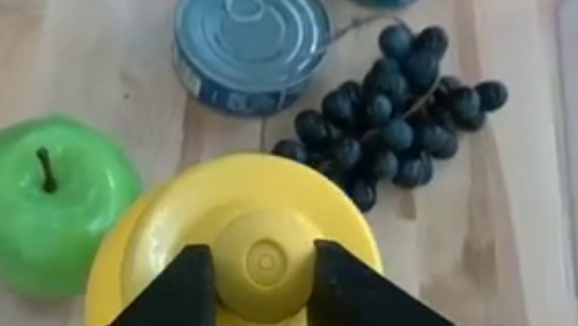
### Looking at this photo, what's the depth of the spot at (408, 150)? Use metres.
0.365 m

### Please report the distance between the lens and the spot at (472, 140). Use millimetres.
403 mm

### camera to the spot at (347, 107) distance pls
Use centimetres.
34.8 cm

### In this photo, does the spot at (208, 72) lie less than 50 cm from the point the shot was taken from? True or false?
True

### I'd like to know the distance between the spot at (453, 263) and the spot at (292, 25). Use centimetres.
15.5 cm

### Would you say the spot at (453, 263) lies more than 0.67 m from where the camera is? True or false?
False

